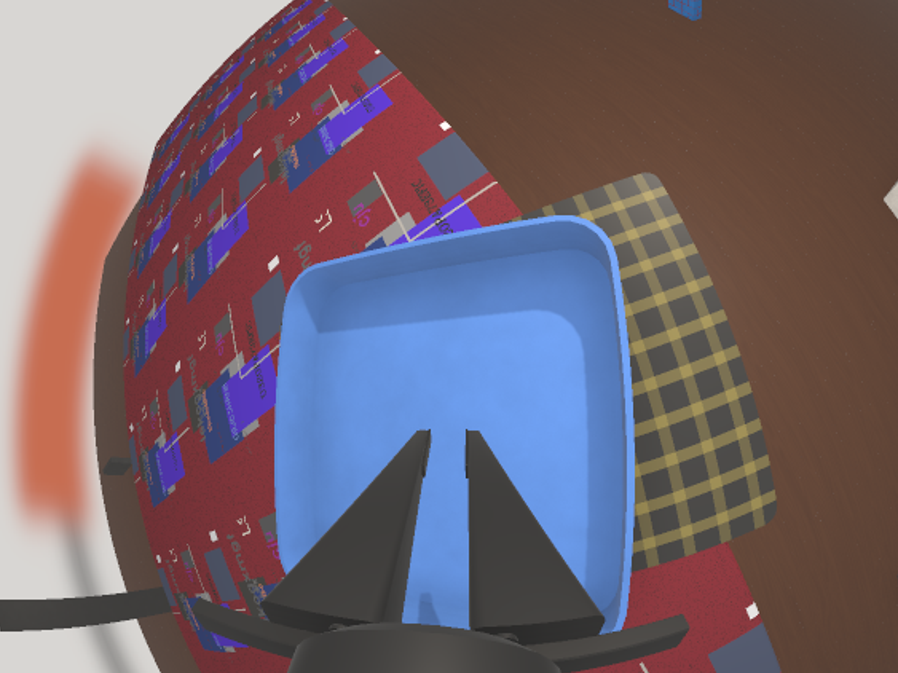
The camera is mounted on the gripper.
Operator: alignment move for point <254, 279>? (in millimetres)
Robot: 281 mm left, 59 mm up.
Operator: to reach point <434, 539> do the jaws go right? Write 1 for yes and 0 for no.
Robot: 0
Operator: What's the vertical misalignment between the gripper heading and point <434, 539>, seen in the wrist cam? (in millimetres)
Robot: 144 mm down.
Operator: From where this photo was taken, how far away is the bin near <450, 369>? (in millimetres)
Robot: Approx. 307 mm.
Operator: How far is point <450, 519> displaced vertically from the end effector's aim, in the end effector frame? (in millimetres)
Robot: 122 mm down.
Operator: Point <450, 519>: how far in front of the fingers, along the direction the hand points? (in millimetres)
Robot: Approx. 73 mm.
